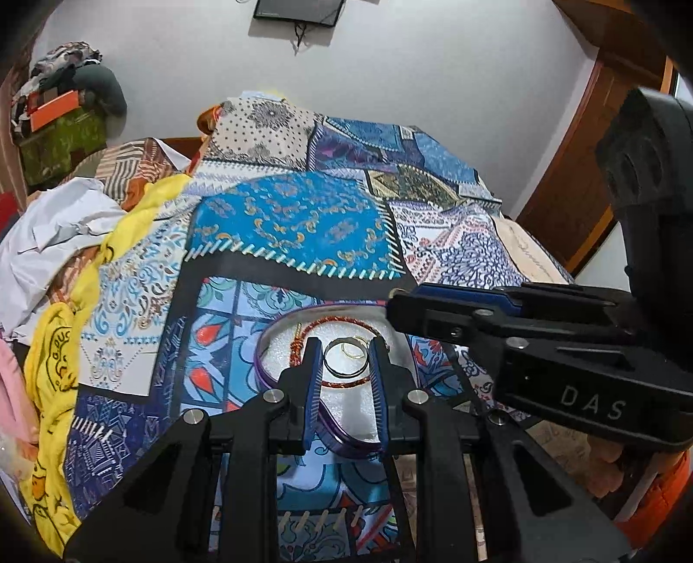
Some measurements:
Work out how far the patchwork bedspread @ (295, 225) is from the camera's viewpoint. Roughly is fine. Reply in plain English. Seen from the camera, the patchwork bedspread @ (295, 225) lies at a depth of 28 cm.
What distance separates point (492, 99) from the camera? Roughly is fine. Reply in plain English. The range from the camera to point (492, 99) is 126 cm.
How far back is point (292, 266) relative to point (285, 393), as seen by the camera? Roughly is fine. Reply in plain English. Taking point (285, 393) as the reference, point (292, 266) is farther away by 15 cm.
Which is the more faraway one, point (314, 167) or point (364, 92)? Reply in plain English. Between point (314, 167) and point (364, 92), the more distant from the lens is point (364, 92).
How much more distant from the viewpoint is point (288, 122) than point (549, 373)? Roughly is fine. Reply in plain English. The depth of point (288, 122) exceeds that of point (549, 373) by 47 cm.
Straight-line distance, the patchwork bedspread @ (295, 225) to point (285, 393)? Roughly is fine. Reply in plain English. The straight-line distance between the patchwork bedspread @ (295, 225) and point (285, 393) is 22 cm.
